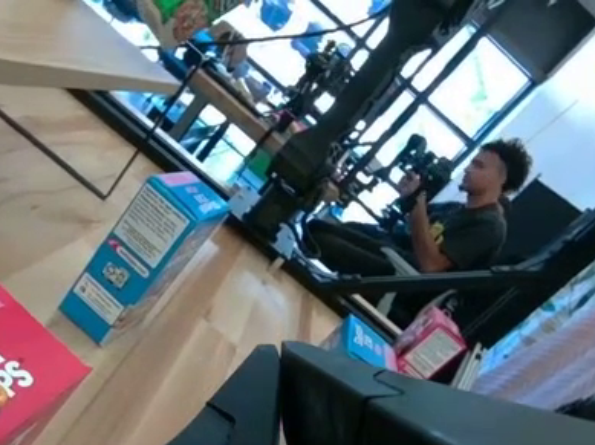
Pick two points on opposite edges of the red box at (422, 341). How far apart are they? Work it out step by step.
Real span: about 6.3 cm
Edge pixels: (408, 327), (446, 365)
Span in pixels = sqrt((446 - 408)^2 + (365 - 327)^2) = 54 px
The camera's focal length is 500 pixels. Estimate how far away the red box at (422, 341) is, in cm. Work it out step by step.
Distance = focal length * real span / span in pixels = 500 * 6.3 / 54 = 58.3 cm
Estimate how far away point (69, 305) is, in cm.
35.0
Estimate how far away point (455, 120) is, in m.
3.811
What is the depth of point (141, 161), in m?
0.710
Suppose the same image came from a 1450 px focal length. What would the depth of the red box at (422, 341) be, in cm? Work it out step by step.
Distance = focal length * real span / span in pixels = 1450 * 6.3 / 54 = 169.2 cm
